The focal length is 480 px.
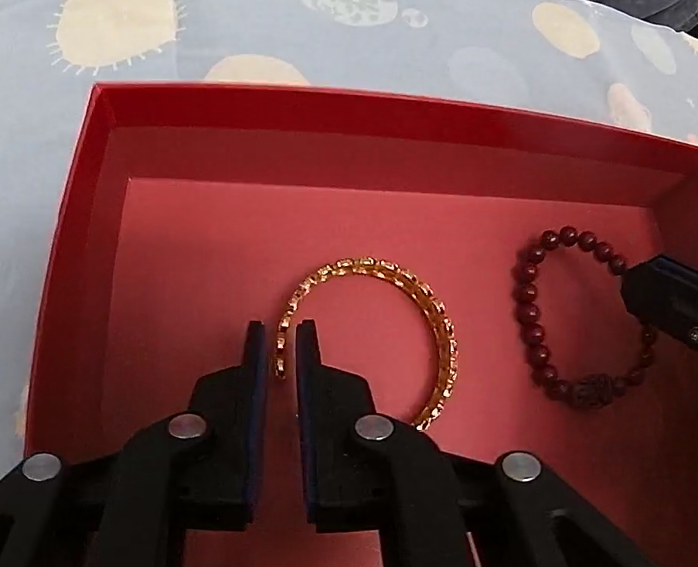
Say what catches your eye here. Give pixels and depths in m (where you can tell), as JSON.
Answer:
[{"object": "dark red bead bracelet", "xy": [532, 327]}, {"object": "gold chain bangle", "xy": [440, 335]}, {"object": "shallow red box", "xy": [96, 203], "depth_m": 0.120}]

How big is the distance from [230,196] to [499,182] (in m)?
0.098

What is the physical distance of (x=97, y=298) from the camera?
12.4cm

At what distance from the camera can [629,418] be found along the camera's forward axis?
16.2 cm

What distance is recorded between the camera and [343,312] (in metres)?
0.152

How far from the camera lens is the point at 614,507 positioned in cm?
14.9

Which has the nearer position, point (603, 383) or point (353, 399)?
point (353, 399)

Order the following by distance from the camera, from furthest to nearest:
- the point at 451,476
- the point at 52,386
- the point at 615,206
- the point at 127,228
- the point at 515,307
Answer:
the point at 615,206, the point at 515,307, the point at 127,228, the point at 52,386, the point at 451,476

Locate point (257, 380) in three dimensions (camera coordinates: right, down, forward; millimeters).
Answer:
(-19, 21, 98)

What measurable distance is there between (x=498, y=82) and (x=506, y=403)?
149mm

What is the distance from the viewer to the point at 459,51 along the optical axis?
21.1cm

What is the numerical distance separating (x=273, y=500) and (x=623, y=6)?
100.2 centimetres

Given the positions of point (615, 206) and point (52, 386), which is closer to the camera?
point (52, 386)

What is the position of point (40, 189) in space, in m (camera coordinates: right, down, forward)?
(-0.111, -0.031, 0.143)

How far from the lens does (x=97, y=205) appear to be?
0.122 m

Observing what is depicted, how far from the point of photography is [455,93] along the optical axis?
7.90 inches

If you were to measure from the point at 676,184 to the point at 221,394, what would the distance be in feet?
0.678

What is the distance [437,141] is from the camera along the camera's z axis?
0.478ft
